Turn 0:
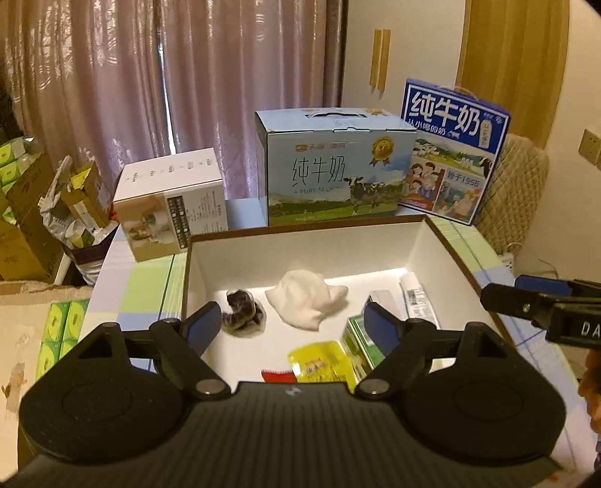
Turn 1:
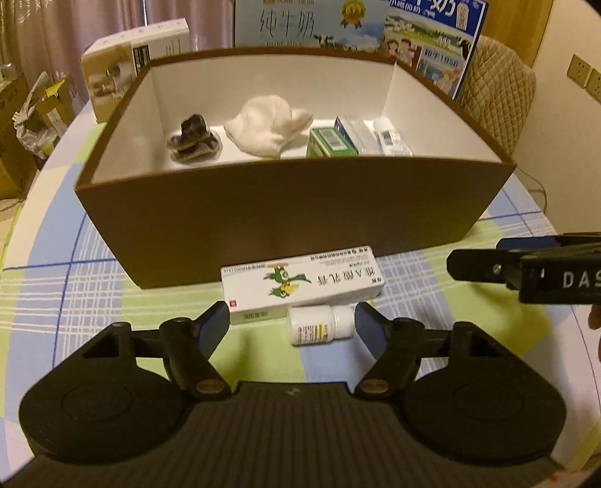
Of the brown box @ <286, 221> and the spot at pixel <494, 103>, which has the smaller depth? The brown box @ <286, 221>.
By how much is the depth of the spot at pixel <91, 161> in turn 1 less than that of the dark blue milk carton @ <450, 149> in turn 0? 0.343 metres.
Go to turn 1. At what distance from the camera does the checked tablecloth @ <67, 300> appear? 0.198 metres.
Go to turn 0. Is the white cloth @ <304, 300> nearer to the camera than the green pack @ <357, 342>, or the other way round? The green pack.
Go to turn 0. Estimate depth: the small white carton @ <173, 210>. 0.414 metres.
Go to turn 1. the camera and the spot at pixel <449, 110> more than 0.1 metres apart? Yes.
